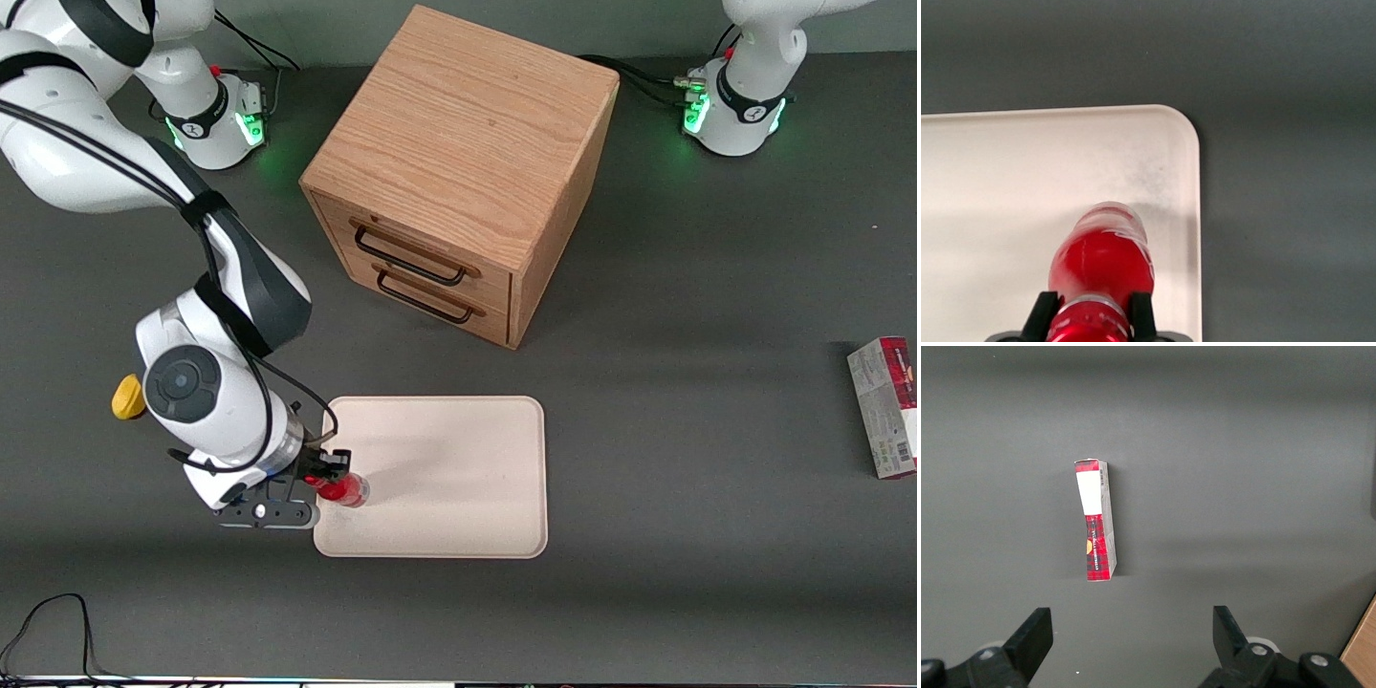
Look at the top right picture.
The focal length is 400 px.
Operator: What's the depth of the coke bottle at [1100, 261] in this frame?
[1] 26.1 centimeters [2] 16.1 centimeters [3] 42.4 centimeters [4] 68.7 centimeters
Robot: [2]
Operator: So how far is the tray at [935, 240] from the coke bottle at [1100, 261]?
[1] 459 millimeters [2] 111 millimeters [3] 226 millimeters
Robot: [3]
